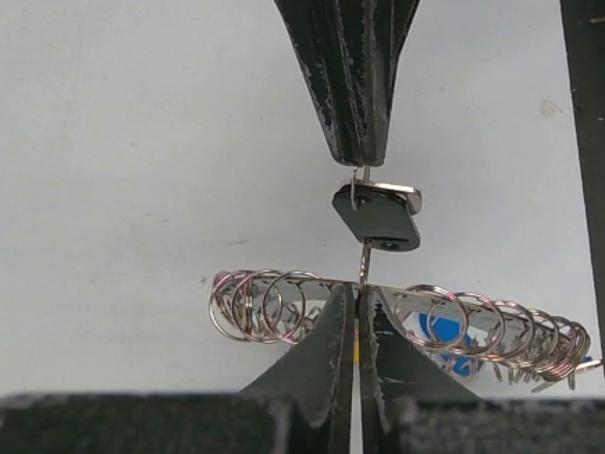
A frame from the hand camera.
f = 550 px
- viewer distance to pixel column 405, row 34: 12.2 centimetres.
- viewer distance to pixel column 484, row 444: 3.2 centimetres.
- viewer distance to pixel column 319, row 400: 7.4 centimetres.
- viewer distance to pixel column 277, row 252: 36.2 centimetres.
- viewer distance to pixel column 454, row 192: 33.9 centimetres.
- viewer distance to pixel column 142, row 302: 37.9 centimetres.
